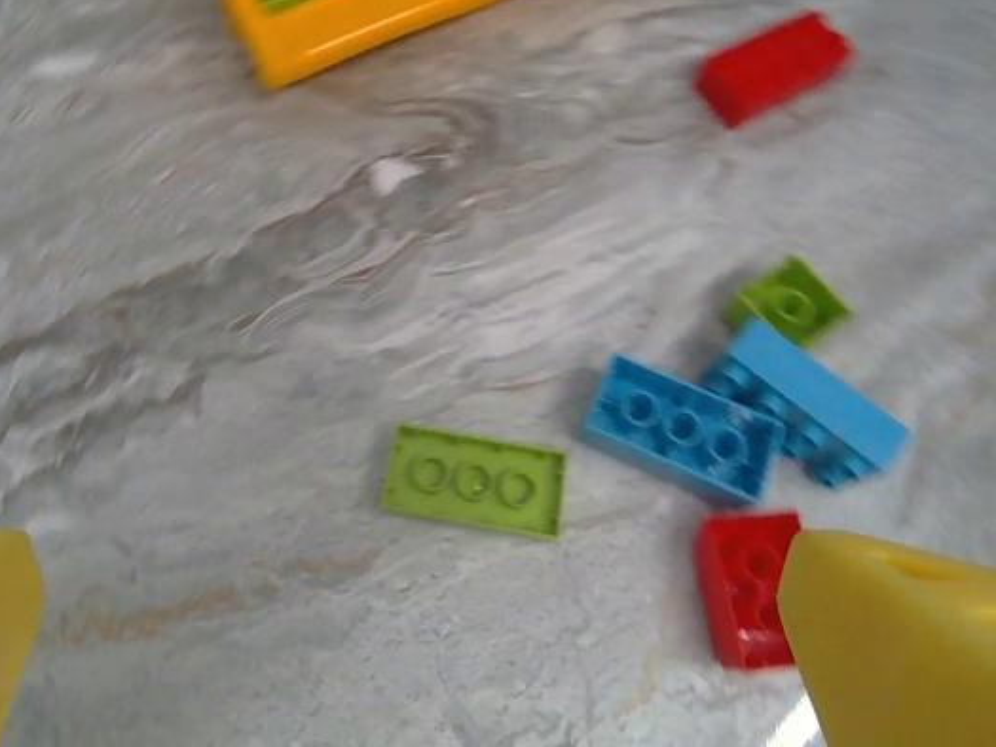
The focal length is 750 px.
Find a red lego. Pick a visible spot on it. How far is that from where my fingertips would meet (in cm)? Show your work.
Where the fingertips would meet: pixel (408, 573), depth: about 9.3 cm
Red lego: pixel (795, 55), depth: about 33.7 cm
Forward = object depth - fingertip depth = 33.7 - 9.3 = 24.4 cm
Right of the fingertips: about 18.1 cm
Down from the fingertips: about -14.4 cm
Total distance = sqrt(forward^2 + right^2 + down^2) = sqrt(24.4^2 + 18.1^2 + (-14.4)^2) = 33.6 cm
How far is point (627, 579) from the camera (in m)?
0.265
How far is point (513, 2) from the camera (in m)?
0.380
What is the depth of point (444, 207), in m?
0.331
